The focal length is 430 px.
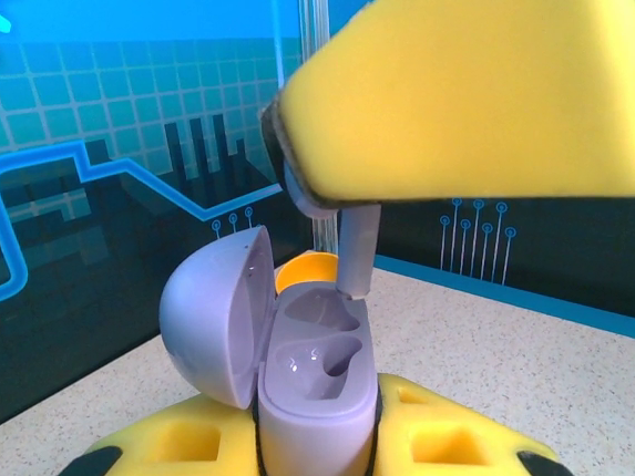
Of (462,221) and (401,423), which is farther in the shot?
(462,221)

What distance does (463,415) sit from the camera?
0.07 meters

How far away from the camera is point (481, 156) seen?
45 millimetres

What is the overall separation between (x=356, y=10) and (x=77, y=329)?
65.2 centimetres

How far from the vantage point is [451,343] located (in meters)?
0.58

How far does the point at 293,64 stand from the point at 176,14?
24.0 cm

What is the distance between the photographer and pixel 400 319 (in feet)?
2.10

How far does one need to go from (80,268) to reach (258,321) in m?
0.54

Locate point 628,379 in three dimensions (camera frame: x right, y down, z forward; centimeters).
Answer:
(36.2, 16.5, 49.9)

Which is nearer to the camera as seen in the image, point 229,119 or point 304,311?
point 304,311

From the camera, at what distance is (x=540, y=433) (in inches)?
17.21

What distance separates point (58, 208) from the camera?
50.6cm

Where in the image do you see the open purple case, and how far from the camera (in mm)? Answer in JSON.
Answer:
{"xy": [314, 424], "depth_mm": 67}

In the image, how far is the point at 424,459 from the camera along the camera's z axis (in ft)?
0.24

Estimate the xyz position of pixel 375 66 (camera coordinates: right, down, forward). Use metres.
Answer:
(0.006, -0.018, 0.046)

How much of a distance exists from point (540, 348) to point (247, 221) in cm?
48.9

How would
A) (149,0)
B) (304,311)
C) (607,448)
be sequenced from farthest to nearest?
(149,0), (607,448), (304,311)

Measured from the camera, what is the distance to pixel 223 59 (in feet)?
2.15
